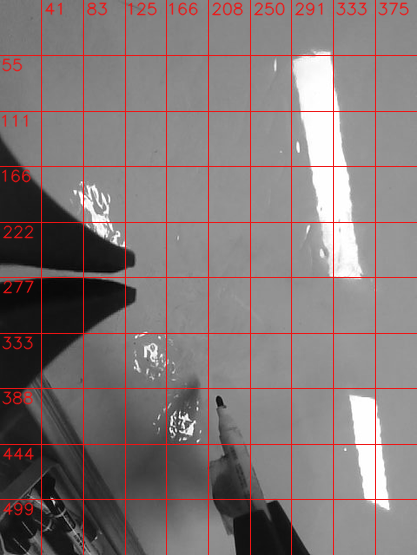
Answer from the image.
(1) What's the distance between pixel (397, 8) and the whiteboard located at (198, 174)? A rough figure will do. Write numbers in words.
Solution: fourteen centimetres
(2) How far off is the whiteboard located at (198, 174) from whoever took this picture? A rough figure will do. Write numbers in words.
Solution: twenty-five centimetres
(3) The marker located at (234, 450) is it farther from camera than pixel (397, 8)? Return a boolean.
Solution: true
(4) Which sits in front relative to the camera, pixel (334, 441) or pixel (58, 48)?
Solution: pixel (58, 48)
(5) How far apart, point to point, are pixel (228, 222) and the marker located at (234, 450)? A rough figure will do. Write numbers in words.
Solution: fifteen centimetres
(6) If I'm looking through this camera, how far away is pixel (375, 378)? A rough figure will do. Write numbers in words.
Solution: thirty-four centimetres
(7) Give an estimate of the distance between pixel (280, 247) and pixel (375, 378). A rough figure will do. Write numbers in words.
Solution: fourteen centimetres
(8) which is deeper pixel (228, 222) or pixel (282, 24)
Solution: pixel (228, 222)
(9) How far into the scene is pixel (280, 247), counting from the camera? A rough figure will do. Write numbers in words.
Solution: twenty-eight centimetres
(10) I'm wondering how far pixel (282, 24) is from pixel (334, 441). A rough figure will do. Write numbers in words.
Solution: thirty-one centimetres
